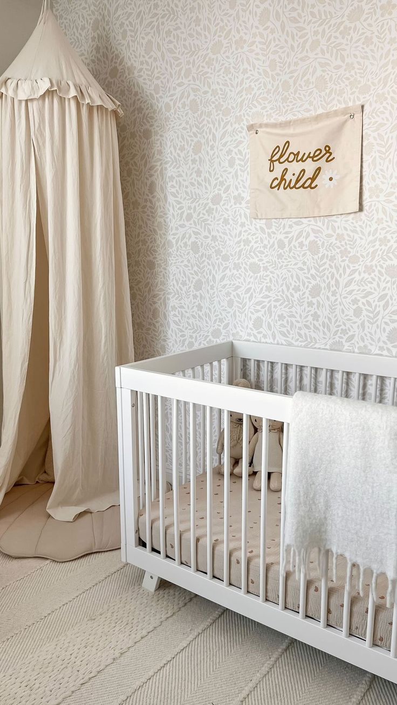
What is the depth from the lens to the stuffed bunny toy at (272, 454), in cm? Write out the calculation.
Edges: (261, 418), (259, 491)
True span parallel to the image plane ≈ 27.5 cm
Apparent span = sqrt((261 - 259)^2 + (491 - 418)^2) = 73 px
Focal length ≈ 550 px
Depth = focal length * true span / apparent span = 550 * 27.5 / 73 = 207.2 cm
